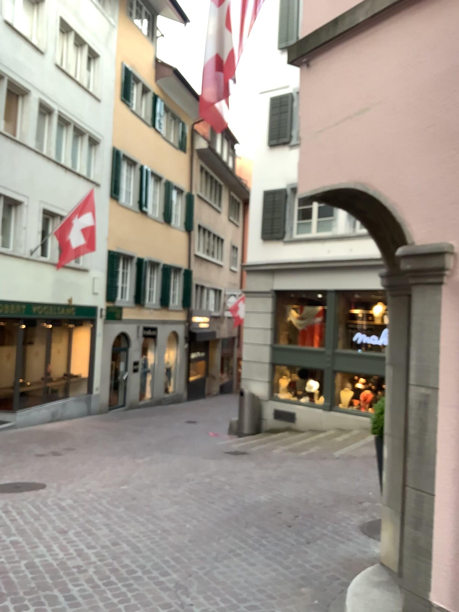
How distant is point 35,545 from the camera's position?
4.31 metres

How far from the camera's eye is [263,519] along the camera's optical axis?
4.99 meters

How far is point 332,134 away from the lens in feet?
10.6

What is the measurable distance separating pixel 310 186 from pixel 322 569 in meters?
2.93

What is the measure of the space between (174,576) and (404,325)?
98.1 inches

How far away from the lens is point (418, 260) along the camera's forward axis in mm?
2637

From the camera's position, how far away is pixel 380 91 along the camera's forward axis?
293cm

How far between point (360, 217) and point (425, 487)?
1.79 meters

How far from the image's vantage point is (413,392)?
8.79ft

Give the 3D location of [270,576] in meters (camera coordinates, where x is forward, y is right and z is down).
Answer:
(3.91, 0.30, 2.05)

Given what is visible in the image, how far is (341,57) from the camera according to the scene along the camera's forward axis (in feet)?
10.5

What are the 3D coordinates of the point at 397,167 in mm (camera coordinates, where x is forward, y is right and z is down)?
(2807, 902, -742)

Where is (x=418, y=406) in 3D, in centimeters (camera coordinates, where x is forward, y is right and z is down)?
(263, 96, 52)

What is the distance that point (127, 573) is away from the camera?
3.83 m

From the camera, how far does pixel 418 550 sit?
2.56m
